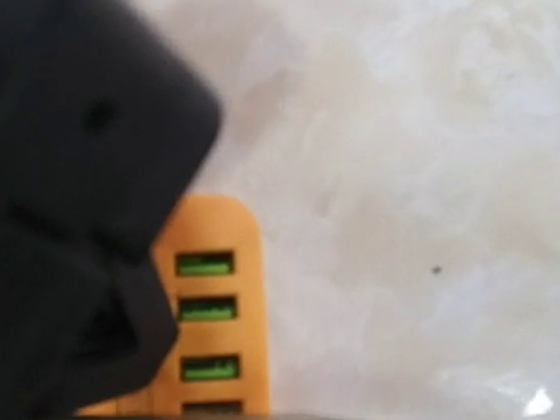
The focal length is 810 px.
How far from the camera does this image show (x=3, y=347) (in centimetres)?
6.2

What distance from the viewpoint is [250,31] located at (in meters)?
0.213

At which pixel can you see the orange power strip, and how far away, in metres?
(218, 293), 0.166 metres

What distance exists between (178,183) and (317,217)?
13.2 cm

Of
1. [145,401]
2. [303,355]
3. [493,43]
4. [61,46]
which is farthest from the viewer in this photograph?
[493,43]

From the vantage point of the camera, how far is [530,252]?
0.700 ft

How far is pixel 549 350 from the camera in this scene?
0.209 meters

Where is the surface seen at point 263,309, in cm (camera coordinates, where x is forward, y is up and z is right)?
(16.7, -2.1, -0.3)

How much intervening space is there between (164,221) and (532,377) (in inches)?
6.17

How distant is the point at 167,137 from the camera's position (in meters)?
0.071

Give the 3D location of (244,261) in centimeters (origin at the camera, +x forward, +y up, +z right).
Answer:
(16.8, -1.1, -0.7)

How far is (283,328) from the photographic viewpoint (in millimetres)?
200

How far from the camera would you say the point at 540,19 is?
0.745ft

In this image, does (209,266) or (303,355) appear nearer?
(209,266)

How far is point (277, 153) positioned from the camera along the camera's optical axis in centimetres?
20.8

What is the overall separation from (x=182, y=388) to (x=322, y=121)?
8.3cm

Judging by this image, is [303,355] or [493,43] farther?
[493,43]
